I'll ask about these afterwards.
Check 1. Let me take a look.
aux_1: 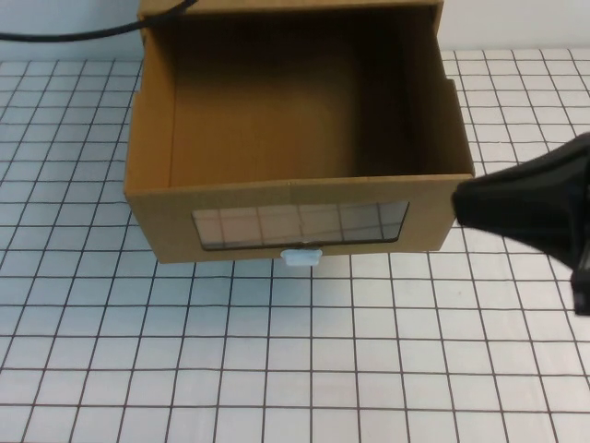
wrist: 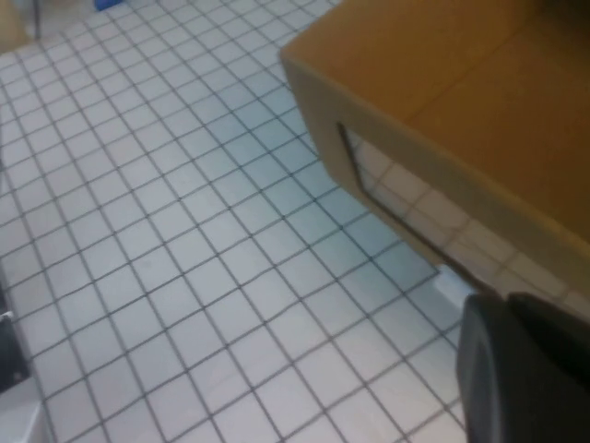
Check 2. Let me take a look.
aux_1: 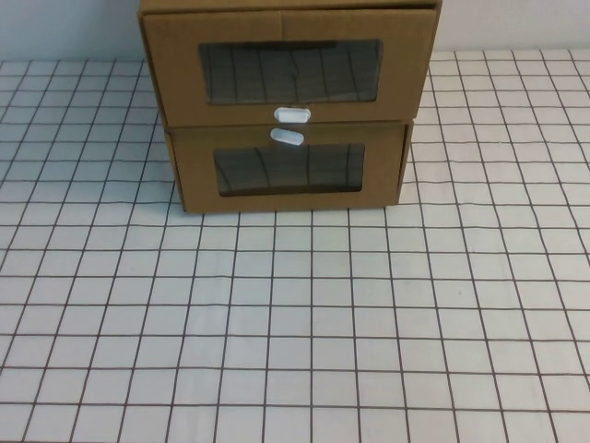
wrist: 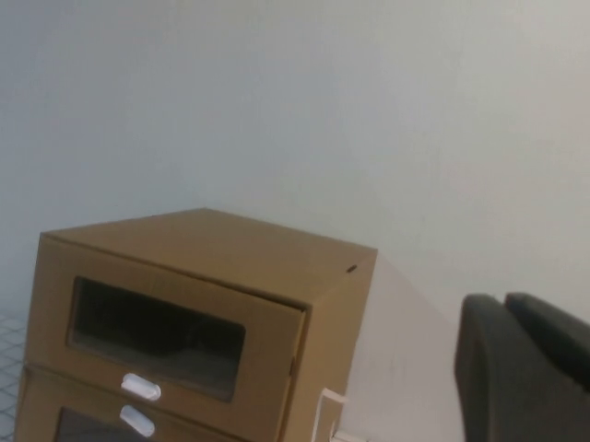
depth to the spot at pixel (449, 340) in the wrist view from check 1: 0.45 meters.
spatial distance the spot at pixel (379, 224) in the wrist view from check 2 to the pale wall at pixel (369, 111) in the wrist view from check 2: 0.15 meters.
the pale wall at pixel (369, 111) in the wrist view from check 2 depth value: 0.75 meters.
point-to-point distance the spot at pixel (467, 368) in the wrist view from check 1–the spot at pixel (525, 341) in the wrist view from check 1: 0.02 meters.
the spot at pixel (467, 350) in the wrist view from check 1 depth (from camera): 0.11 meters.
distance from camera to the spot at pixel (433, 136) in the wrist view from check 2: 0.73 meters.
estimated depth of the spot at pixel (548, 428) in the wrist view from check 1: 0.07 meters.
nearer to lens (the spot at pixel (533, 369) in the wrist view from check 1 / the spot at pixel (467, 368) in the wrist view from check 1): The spot at pixel (533, 369) in the wrist view from check 1.
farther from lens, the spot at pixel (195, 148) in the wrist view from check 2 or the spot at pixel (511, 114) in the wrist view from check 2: The spot at pixel (195, 148) in the wrist view from check 2.
